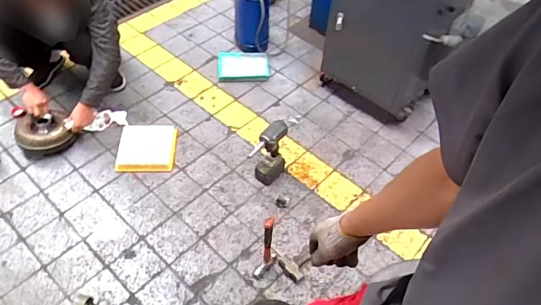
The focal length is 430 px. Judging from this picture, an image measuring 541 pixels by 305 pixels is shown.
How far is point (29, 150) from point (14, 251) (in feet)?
1.506

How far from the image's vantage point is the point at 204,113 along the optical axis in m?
2.035

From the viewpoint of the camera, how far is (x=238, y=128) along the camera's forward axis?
1976 mm

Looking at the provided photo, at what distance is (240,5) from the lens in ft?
6.748

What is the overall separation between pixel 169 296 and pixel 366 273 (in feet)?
2.307

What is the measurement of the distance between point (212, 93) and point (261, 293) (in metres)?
1.053

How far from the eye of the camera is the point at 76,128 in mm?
1810

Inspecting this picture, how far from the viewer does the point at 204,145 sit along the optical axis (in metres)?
1.912

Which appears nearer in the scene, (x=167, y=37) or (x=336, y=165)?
(x=336, y=165)

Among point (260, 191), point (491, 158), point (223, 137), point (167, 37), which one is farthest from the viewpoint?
point (167, 37)

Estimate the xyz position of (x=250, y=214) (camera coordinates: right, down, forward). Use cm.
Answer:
(-7.9, 24.3, 168.7)

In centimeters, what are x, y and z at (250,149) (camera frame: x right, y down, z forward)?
(-8.9, -1.4, 190.6)

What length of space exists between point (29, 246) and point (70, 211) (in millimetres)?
182

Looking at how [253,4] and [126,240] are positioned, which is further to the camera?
[253,4]

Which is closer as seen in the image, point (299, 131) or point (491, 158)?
point (491, 158)

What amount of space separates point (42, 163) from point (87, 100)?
328mm

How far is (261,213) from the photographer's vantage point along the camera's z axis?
1.686 meters

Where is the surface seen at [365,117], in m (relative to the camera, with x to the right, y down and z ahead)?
(0.456, -0.165, 2.054)

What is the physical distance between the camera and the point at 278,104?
6.845ft

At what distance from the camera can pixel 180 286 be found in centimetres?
149.4

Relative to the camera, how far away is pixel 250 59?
227.4 centimetres

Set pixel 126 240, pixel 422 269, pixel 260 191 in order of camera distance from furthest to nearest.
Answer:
pixel 260 191
pixel 126 240
pixel 422 269

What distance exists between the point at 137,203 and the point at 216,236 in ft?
1.144
